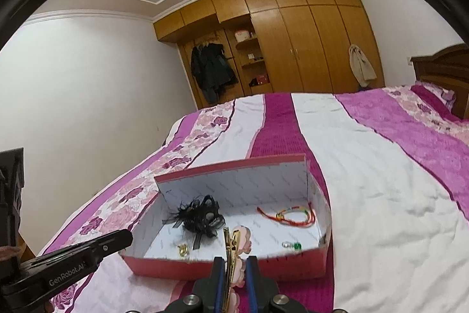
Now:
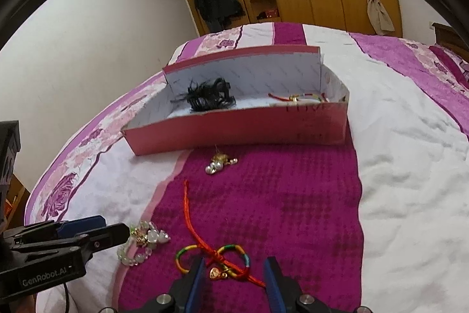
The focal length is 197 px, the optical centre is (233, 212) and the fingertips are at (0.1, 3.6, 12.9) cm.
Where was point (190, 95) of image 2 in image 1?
[181, 214]
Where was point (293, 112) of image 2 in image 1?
[273, 262]
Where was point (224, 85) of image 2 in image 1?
[213, 204]
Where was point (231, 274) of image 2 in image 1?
out of view
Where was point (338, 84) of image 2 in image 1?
[322, 202]
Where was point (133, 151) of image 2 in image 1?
[131, 270]
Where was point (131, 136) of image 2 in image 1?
[128, 261]
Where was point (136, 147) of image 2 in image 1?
[134, 269]
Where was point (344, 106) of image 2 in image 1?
[324, 250]
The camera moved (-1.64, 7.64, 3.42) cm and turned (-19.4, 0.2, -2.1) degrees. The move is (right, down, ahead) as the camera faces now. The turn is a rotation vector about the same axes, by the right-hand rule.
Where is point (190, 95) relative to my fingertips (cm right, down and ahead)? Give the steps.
In image 1: (181, 214)
Lens distortion: too large to triangulate
Estimated depth ≈ 25.7 cm
Right of the camera ≈ -6.5 cm
Down from the camera ≈ -17.9 cm
From the fingertips = (right, down, depth) - fingertips = (-6.5, -17.9, 25.7) - (0.1, 3.6, 12.9) = (-6.6, -21.5, 12.8) cm
Between the fingers? no
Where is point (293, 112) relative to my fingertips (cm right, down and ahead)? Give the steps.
In image 1: (273, 262)
Lens distortion: too large to triangulate
Estimated depth ≈ 15.6 cm
Right of the camera ≈ 5.5 cm
Down from the camera ≈ -9.0 cm
From the fingertips = (right, down, depth) - fingertips = (5.5, -9.0, 15.6) - (0.1, 3.6, 12.9) = (5.4, -12.6, 2.7) cm
Between the fingers? no
